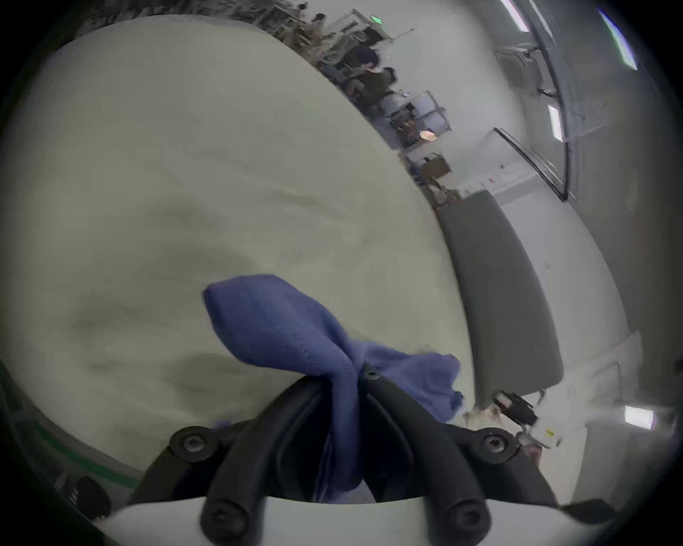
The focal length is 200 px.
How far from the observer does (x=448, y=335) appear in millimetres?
650

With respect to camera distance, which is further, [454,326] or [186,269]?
[454,326]

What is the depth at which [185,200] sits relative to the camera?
0.481 ft

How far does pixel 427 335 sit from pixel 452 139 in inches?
316.19

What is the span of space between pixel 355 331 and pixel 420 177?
19.717ft

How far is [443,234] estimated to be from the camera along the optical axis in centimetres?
139.5

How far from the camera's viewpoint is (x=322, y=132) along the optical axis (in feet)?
1.425

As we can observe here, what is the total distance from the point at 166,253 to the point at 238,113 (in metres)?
0.262

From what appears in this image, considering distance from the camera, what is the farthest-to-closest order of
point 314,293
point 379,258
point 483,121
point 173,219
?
point 483,121 → point 379,258 → point 314,293 → point 173,219

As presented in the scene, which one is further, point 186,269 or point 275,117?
point 275,117

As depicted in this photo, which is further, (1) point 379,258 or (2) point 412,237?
(2) point 412,237

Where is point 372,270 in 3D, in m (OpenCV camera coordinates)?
(0.056, -0.006, 0.368)

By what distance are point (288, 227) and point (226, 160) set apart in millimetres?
117

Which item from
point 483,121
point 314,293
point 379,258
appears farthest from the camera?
point 483,121

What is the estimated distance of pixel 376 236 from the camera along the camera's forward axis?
1.429 ft

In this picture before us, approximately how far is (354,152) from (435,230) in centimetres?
90.2

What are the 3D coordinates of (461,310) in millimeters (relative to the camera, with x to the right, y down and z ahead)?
(678, 207, 1014)

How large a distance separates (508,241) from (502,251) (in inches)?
3.38

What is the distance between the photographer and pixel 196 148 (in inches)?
6.47

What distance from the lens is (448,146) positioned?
19.103 feet

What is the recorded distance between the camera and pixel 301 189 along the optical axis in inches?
11.34

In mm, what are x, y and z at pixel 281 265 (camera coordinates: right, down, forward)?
(-66, -9, 217)

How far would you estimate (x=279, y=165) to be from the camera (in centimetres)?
26.7
